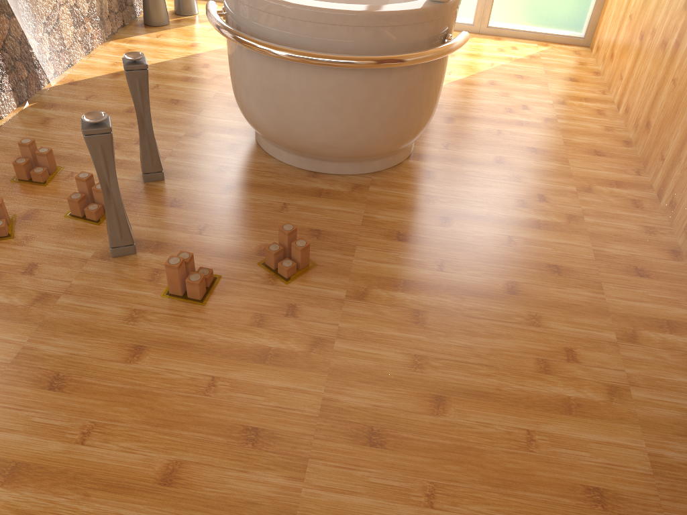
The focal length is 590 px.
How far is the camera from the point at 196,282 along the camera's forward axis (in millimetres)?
1761

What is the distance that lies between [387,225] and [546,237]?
582mm

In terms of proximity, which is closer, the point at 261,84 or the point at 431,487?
the point at 431,487

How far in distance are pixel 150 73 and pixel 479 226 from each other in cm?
188

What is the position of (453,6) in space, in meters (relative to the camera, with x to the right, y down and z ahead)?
(0.37, -0.85, 2.02)

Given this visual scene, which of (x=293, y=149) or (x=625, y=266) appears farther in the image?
(x=293, y=149)

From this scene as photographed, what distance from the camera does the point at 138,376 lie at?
5.17ft

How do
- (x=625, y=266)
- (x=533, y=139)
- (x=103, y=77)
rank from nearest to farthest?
(x=625, y=266), (x=533, y=139), (x=103, y=77)

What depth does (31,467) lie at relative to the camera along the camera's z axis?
1361 millimetres

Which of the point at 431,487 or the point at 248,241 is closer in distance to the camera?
the point at 431,487

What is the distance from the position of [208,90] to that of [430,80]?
49.2 inches

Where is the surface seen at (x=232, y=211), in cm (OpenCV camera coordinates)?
(-40, -17, 216)

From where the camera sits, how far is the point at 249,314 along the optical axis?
1.78 meters

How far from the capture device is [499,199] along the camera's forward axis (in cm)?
235

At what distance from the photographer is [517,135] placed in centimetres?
277

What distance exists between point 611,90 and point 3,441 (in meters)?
3.18

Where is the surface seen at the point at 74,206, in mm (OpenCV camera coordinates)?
(-926, -177, 2050)

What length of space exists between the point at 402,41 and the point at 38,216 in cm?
138

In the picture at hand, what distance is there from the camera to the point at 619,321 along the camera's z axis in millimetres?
1861

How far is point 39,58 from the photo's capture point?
2.71 m

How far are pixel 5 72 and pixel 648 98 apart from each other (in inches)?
110

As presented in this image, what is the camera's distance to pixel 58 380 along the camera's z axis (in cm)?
155

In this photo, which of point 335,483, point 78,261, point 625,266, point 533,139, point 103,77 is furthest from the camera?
point 103,77
